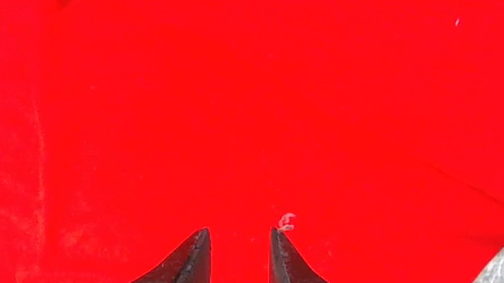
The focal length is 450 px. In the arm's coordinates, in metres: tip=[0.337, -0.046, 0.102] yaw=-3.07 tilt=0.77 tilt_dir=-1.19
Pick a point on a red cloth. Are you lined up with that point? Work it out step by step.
Red cloth: at (145, 80)
Where the gripper would land if it went straight down: (295, 196)
Error right in the image: about -0.085 m
Error up in the image: about 0.061 m
Image right, in the arm's axes = (cos(yaw), sin(yaw)) = (cos(-3.07), sin(-3.07)) = (-0.997, -0.072)
Image up, in the arm's axes = (-sin(yaw), cos(yaw)) = (0.072, -0.997)
Move = error right * image right + error up * image up = -0.085 * (-0.997, -0.072) + 0.061 * (0.072, -0.997) = (0.089, -0.055) m
Goal = tip + move = (0.337, -0.046) + (0.089, -0.055) = (0.426, -0.101) m
Length of the move = sqrt(0.089^2 + (-0.055)^2) = 0.105 m
Lined up (within 0.02 m)? 0.105 >= 0.02, so no
